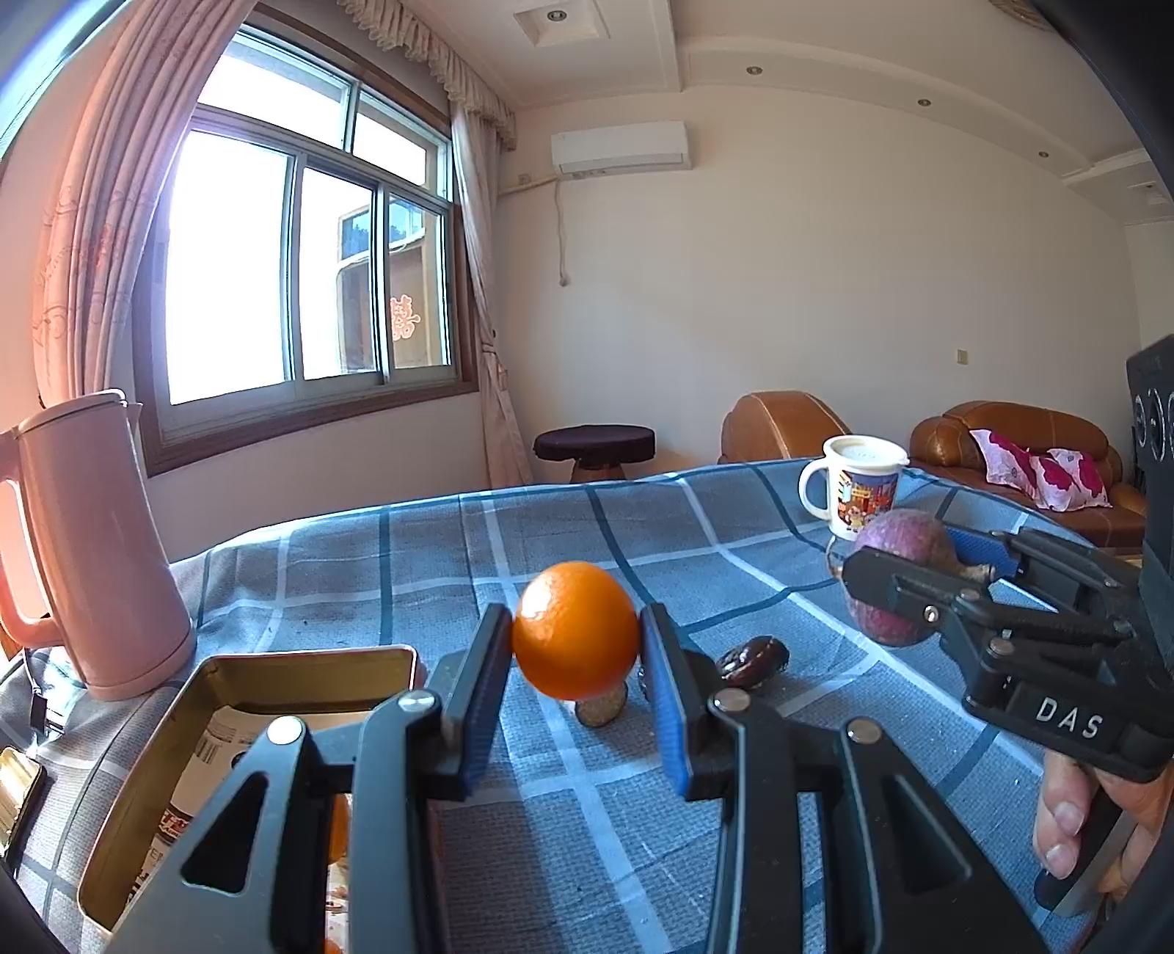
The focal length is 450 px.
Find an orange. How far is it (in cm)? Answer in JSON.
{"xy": [577, 627], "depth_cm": 10.6}
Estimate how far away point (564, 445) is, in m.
2.090
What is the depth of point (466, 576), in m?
0.365
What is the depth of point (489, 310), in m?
2.248
